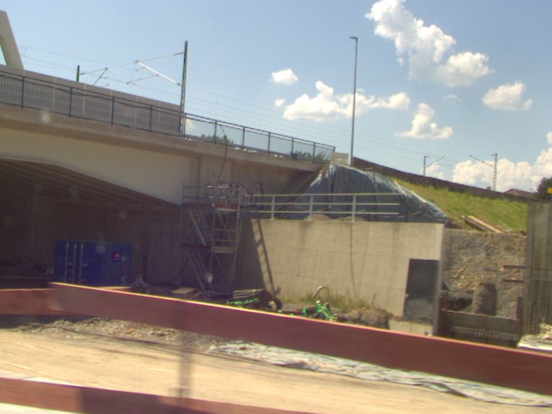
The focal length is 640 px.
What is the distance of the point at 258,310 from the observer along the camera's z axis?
2784cm

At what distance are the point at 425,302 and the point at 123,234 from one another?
705 inches

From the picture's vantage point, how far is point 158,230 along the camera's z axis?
3542 cm

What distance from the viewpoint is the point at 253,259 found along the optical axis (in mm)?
32567

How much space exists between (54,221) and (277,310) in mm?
17179

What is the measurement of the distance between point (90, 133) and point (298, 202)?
14.6 meters

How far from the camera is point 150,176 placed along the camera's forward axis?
3241 centimetres

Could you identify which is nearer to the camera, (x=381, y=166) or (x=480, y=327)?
(x=480, y=327)

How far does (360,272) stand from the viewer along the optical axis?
28.6m

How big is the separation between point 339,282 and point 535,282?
25.1 ft

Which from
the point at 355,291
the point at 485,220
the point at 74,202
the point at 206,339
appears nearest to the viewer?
the point at 206,339

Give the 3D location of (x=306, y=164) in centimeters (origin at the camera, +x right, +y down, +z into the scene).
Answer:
(178, -252, 4055)

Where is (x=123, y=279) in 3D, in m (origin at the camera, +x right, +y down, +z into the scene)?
(-7.23, 3.29, 29.69)

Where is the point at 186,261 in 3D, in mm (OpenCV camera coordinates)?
(-4890, 2834, 34628)

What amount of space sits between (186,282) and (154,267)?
2267 mm

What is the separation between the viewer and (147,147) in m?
31.3

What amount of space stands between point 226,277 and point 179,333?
556 inches

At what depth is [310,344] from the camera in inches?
797

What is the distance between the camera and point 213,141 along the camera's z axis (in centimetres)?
3412

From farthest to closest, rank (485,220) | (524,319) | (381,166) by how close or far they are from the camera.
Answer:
1. (485,220)
2. (381,166)
3. (524,319)

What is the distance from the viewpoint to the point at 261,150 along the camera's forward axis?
37.5m

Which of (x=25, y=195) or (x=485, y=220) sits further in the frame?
(x=485, y=220)
